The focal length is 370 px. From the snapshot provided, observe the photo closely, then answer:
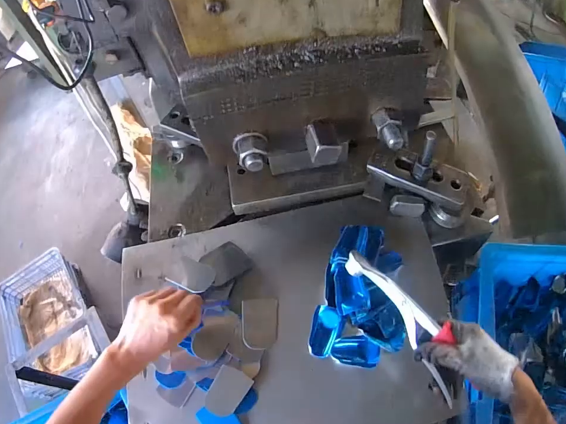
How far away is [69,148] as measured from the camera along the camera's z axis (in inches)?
76.50

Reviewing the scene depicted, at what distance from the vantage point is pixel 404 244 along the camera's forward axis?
0.526m

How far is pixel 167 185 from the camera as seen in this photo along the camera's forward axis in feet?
2.002

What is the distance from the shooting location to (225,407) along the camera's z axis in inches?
16.57

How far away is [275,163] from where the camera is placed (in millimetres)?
541

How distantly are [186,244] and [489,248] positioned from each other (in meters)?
0.474

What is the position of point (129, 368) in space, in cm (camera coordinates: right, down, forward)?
(-15.5, 16.7, 33.5)

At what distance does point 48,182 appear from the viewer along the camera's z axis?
1.798 m

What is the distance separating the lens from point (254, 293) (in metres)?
0.494

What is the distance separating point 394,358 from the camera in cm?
44.1

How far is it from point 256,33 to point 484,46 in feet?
5.583

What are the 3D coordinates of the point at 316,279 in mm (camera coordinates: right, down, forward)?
(49, 93, 504)

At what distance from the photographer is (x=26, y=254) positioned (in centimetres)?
154.2

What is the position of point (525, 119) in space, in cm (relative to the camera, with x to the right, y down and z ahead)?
(117.9, -43.1, 141.3)
